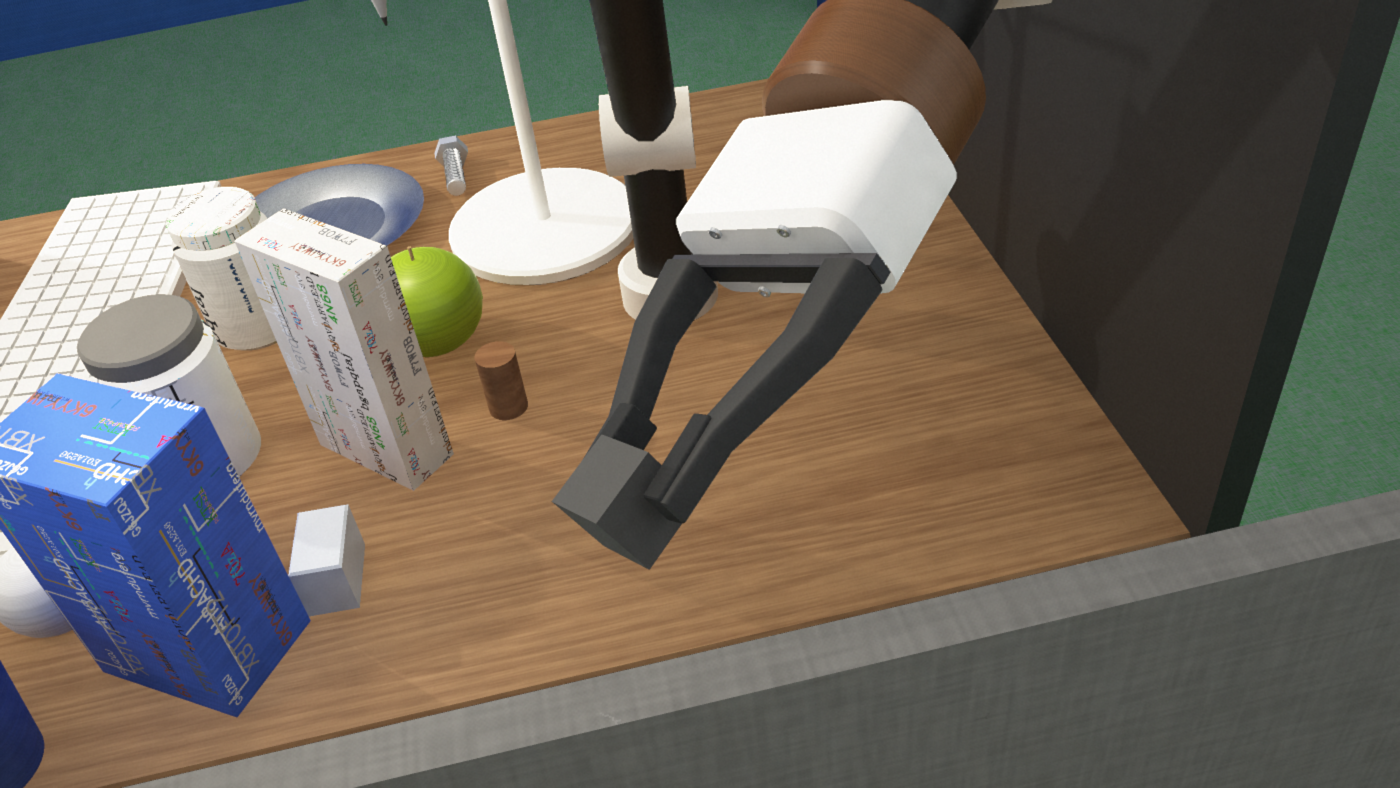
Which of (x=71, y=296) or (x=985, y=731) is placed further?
(x=71, y=296)

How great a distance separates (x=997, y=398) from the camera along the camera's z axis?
0.76 meters

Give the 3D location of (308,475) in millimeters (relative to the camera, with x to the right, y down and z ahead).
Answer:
(-251, 52, 760)

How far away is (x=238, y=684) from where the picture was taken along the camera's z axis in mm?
621

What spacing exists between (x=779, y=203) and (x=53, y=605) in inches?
19.32

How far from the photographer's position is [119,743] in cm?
62.1

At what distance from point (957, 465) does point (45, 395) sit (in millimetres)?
496

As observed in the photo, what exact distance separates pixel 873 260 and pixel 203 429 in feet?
1.16

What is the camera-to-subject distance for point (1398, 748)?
513 mm

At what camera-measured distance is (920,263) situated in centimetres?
87.1

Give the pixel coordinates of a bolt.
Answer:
(452, 163)

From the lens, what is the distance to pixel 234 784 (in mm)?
375

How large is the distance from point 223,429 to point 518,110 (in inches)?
12.33

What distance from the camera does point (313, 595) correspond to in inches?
26.00

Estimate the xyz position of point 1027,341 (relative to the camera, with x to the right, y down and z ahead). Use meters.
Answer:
(0.220, -0.035, 0.795)

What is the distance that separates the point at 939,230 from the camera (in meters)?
0.90

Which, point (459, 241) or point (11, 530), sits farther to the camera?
point (459, 241)

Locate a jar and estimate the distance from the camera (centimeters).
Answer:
[220, 264], 80.8 centimeters

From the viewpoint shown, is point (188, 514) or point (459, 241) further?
point (459, 241)
